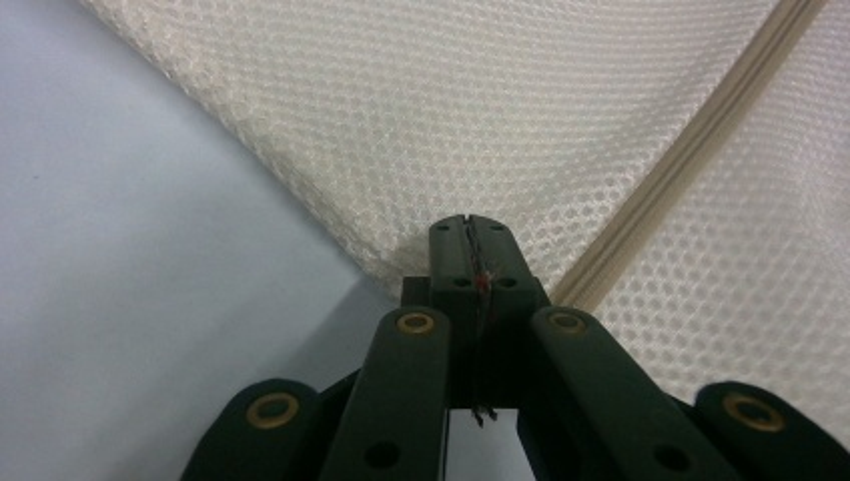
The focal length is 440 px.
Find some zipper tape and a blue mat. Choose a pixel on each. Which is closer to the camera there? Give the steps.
Zipper tape: at (690, 141), depth ≈ 12.9 cm
Blue mat: at (151, 263), depth ≈ 9.8 cm
Compare the depths: 9.8 < 12.9
Closer to the camera: blue mat
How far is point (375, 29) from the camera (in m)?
0.124
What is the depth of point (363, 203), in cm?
10.8
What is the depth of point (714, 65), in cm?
13.9
